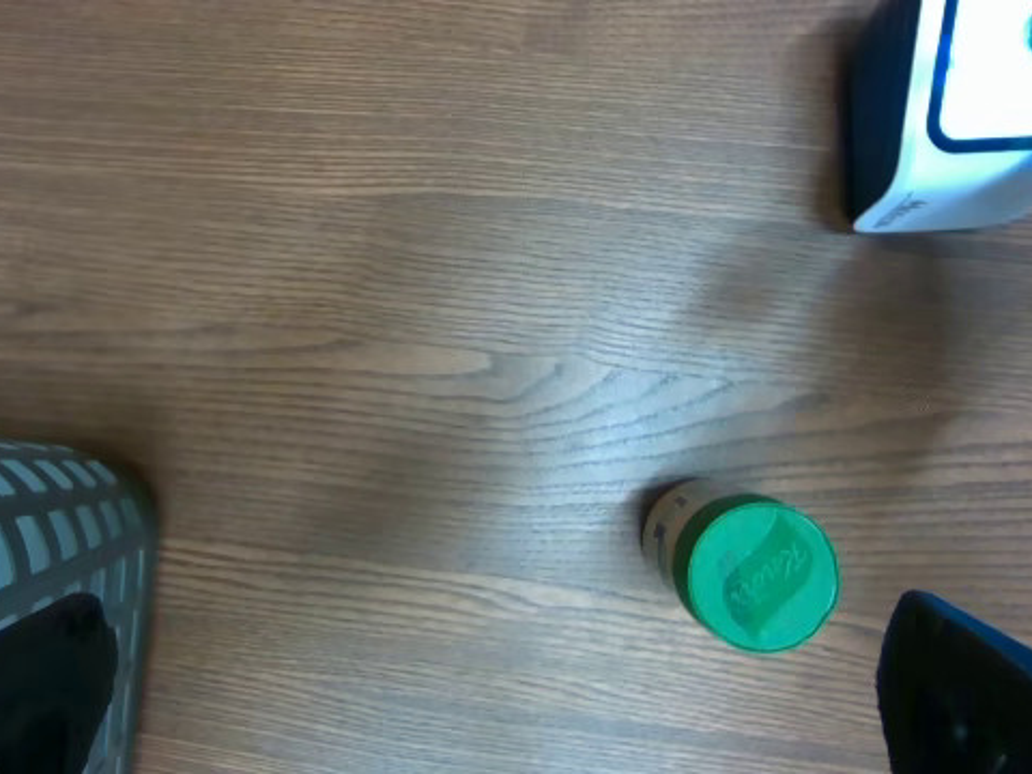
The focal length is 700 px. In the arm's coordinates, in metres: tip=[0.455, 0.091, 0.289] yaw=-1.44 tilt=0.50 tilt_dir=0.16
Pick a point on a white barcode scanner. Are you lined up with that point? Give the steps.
White barcode scanner: pixel (975, 117)
Spot straight below the gripper: (459, 473)
Offset right in the image ≈ 0.234 m
Offset up in the image ≈ 0.168 m
Image right, in the arm's axes = (cos(yaw), sin(yaw)) = (cos(-1.44), sin(-1.44)) = (0.130, -0.991)
Image up, in the arm's axes = (-sin(yaw), cos(yaw)) = (0.991, 0.130)
Move = offset right × image right + offset up × image up = 0.234 × (0.130, -0.991) + 0.168 × (0.991, 0.130) = (0.197, -0.210) m
New position = tip + move = (0.455, 0.091) + (0.197, -0.210) = (0.652, -0.119) m
Distance to move = √(0.197² + (-0.210)²) = 0.288 m
Lined up (within 0.02 m)? 0.288 ≥ 0.02, so no
